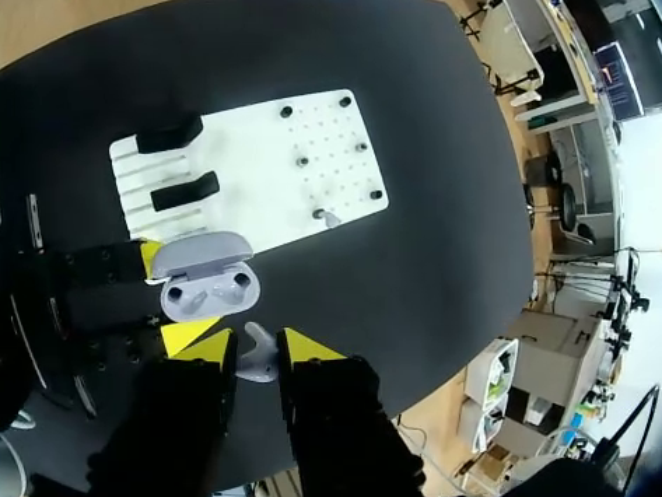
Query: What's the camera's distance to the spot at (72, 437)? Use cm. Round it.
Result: 21 cm from the camera.
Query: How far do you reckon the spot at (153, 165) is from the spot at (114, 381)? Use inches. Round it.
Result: roughly 10 in
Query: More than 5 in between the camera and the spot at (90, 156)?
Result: Yes
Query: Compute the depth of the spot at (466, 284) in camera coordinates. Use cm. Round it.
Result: 45 cm from the camera.
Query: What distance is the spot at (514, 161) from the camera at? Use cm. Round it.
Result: About 52 cm.
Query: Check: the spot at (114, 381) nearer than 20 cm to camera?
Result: No
